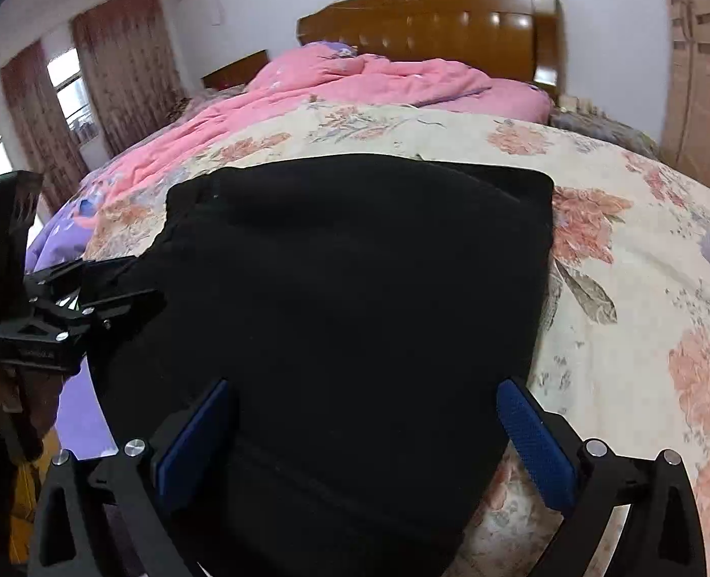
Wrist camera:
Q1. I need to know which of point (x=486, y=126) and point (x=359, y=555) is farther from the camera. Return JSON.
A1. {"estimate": "point (x=486, y=126)"}

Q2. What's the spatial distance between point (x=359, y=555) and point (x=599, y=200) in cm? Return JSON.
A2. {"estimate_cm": 31.9}

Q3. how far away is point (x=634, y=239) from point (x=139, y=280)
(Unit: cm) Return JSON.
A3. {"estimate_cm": 37.3}

